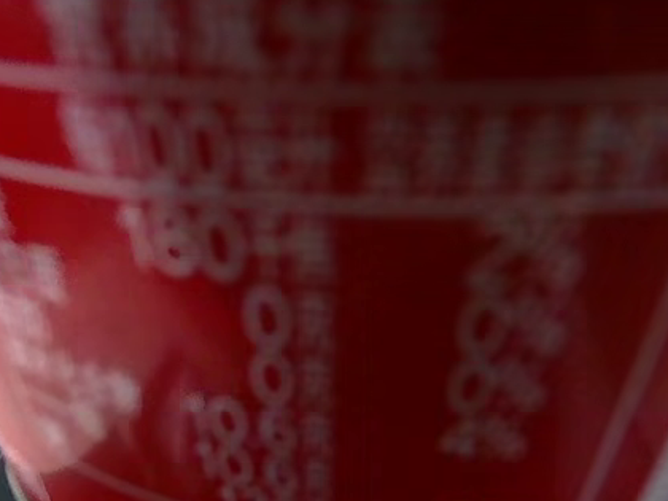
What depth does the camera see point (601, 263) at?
4.5 centimeters from the camera.
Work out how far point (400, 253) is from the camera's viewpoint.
That's 4.4 centimeters.
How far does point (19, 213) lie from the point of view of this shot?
Depth: 4.7 centimeters.
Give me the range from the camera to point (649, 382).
Looks like 5.0 centimeters.
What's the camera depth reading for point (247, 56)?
Estimated at 4.0 centimeters.
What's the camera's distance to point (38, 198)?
Roughly 4.6 centimeters from the viewpoint.
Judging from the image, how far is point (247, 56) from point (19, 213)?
2.2 centimeters
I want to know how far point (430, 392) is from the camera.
About 4.9 centimeters from the camera.
